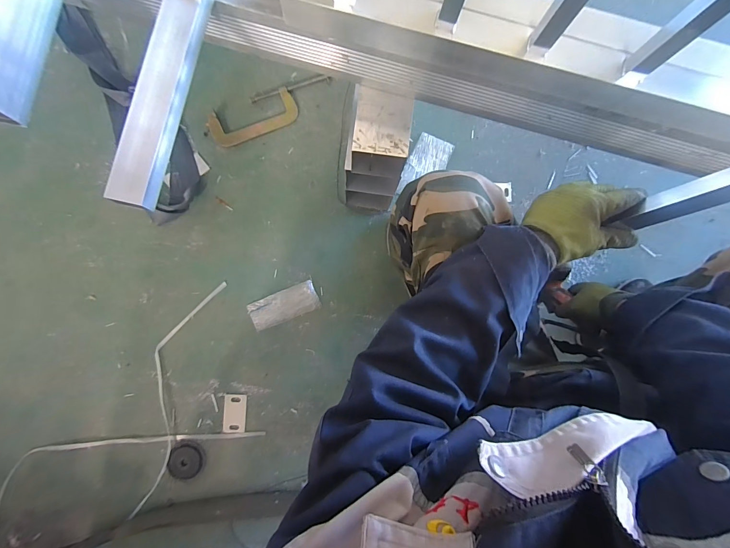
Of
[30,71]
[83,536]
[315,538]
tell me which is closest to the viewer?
[315,538]

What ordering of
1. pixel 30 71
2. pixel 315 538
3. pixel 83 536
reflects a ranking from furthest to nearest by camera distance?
pixel 83 536 > pixel 30 71 > pixel 315 538

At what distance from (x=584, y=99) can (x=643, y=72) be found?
0.242 ft

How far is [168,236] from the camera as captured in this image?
0.842 meters

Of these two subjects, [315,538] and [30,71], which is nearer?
[315,538]

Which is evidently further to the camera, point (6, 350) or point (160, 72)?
point (6, 350)

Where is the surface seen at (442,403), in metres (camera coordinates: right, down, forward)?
(0.077, 0.130, 0.334)

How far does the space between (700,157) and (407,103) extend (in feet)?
1.581

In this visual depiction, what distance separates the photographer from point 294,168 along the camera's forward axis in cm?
88.6

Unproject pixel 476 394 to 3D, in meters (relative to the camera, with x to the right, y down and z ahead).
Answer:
(0.133, 0.146, 0.402)

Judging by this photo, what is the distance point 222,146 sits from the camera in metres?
0.878

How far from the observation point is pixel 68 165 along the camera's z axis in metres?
0.819

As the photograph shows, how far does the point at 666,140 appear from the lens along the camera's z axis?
1.738 ft

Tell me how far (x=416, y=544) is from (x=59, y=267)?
1019 millimetres

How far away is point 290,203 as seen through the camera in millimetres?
875

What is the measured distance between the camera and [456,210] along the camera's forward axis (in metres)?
0.422

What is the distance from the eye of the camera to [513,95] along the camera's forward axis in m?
0.525

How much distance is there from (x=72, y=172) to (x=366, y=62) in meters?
0.801

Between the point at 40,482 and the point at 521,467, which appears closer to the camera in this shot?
the point at 521,467

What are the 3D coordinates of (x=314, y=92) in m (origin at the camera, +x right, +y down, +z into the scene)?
(-0.142, -0.502, 0.915)

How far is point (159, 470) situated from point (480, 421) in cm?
83.1

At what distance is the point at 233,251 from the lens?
858mm

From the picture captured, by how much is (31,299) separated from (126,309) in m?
0.228
